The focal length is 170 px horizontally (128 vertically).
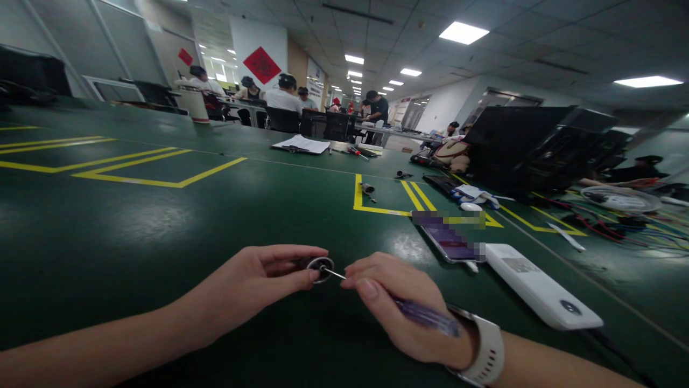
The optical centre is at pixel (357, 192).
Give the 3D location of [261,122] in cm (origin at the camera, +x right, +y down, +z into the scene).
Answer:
(-150.8, -147.1, 264.1)

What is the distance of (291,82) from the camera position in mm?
2088

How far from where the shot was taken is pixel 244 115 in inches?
153.06

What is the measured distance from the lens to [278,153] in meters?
0.688

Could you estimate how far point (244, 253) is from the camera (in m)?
0.148

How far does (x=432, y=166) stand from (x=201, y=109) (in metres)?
1.274

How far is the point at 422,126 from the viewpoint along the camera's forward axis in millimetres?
7434

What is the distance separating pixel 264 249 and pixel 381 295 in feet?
0.376

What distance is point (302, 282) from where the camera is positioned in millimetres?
147

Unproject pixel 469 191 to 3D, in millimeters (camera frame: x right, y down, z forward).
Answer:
(380, -9, 561)

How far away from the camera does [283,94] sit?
2086 millimetres

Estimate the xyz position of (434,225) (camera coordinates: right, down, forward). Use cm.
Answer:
(18.6, 10.2, 39.9)

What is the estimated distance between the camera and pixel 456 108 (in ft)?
17.996

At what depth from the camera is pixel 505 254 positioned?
30.0cm
